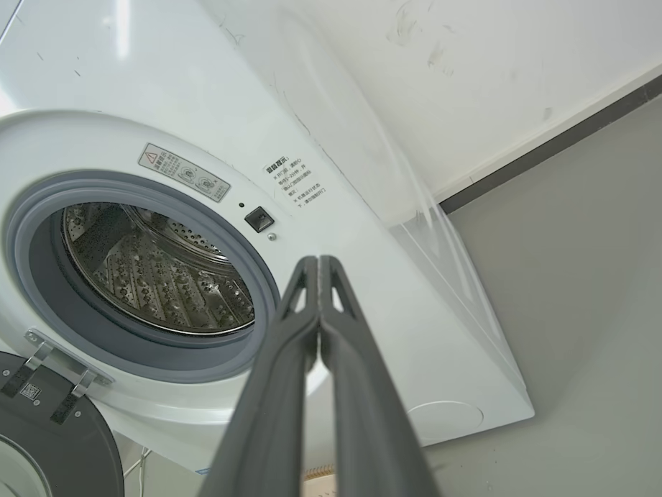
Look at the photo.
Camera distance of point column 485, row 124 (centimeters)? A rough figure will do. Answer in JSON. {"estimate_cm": 86}
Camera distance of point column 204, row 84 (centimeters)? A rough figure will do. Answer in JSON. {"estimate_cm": 26}
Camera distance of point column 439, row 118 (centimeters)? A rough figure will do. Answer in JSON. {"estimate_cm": 87}
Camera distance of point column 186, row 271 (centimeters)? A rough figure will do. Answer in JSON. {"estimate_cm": 86}
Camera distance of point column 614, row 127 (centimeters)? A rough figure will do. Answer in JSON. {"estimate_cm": 82}
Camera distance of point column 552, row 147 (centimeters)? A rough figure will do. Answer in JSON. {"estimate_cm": 87}
